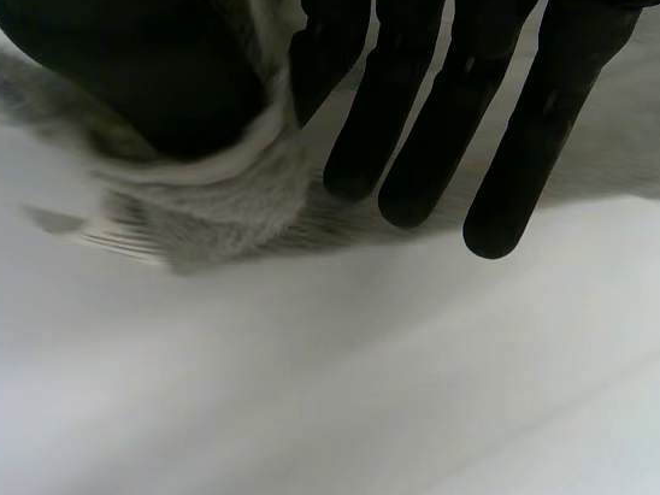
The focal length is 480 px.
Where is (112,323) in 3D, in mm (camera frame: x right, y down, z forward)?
(-90, 31, 199)

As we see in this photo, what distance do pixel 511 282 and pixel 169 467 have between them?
18.8 centimetres

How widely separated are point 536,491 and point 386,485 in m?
0.102

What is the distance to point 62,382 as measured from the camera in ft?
0.654

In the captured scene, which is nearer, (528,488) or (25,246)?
(25,246)

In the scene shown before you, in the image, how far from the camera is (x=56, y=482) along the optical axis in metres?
0.207

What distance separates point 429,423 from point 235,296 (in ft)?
0.411

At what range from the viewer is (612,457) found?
11.49 inches

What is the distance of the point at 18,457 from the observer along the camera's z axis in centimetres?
20.2

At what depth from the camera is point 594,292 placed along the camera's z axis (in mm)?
259

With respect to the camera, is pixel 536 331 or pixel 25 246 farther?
pixel 536 331

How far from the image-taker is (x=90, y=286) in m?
0.194

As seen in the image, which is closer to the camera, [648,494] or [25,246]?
[25,246]

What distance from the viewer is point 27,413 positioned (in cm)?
19.9

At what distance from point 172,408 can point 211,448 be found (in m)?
0.027

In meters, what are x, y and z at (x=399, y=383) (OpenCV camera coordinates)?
(0.035, 0.069, 0.240)

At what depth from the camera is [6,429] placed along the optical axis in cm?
19.8

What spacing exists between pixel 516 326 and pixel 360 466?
11.0 cm

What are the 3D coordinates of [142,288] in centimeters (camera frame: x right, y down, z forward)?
(-7.7, 1.7, 19.9)

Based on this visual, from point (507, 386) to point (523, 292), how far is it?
54 mm

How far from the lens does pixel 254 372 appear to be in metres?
0.218
